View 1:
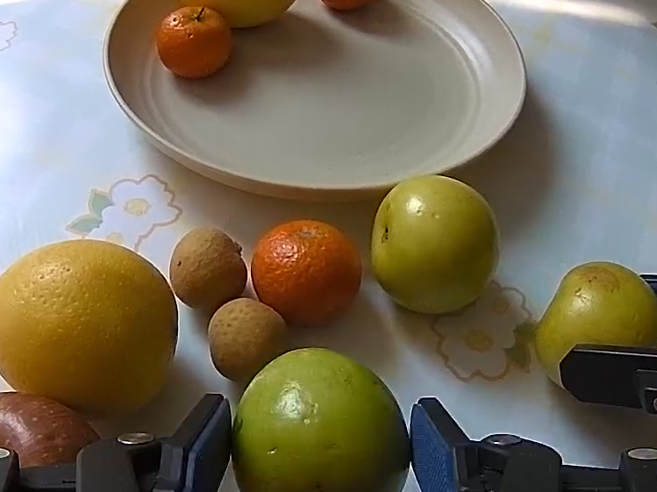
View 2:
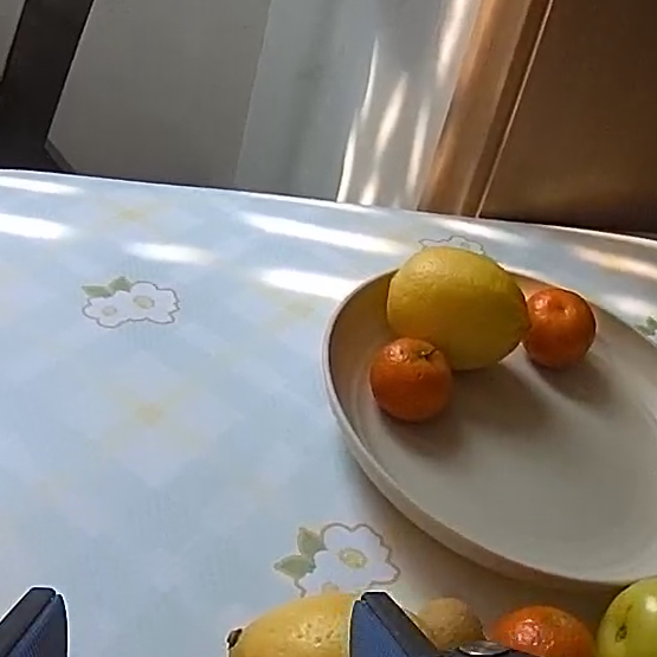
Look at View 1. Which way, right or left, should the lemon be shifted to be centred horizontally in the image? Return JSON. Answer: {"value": "right"}
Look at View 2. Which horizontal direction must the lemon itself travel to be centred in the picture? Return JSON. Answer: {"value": "left"}
